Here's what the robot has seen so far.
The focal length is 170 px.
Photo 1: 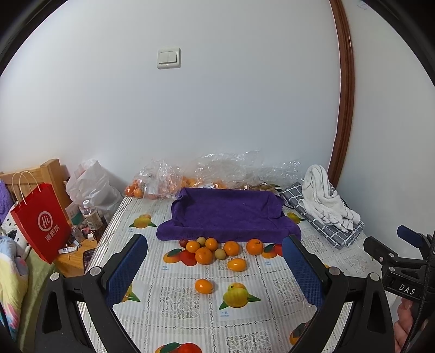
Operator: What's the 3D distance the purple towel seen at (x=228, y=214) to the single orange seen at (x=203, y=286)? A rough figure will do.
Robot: 266 mm
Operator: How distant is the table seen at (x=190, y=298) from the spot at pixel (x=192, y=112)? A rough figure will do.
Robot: 594 mm
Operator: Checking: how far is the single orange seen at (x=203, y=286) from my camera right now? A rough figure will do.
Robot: 287 mm
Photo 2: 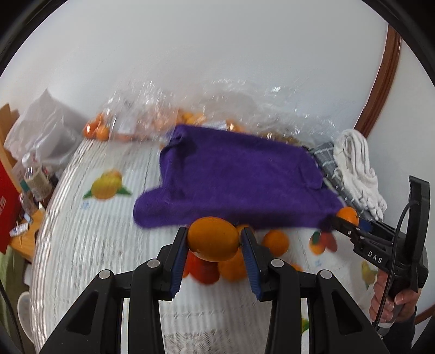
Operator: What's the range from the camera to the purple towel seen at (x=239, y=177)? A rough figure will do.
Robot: 306 mm
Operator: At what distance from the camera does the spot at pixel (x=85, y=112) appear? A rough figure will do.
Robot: 353 mm
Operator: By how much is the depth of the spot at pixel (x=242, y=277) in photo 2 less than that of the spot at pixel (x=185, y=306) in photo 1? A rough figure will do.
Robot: 87 mm
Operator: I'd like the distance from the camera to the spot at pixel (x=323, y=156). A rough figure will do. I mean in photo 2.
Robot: 401 mm
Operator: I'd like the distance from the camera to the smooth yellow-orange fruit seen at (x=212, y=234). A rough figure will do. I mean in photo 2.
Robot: 103 mm
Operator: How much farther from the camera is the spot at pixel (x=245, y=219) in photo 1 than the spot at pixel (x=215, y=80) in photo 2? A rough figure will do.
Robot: 141 mm
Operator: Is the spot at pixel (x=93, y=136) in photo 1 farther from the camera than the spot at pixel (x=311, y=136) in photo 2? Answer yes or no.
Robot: Yes
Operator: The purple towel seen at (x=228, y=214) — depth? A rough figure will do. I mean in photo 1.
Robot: 521 mm
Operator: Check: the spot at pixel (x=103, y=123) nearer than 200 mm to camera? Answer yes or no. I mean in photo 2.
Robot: No
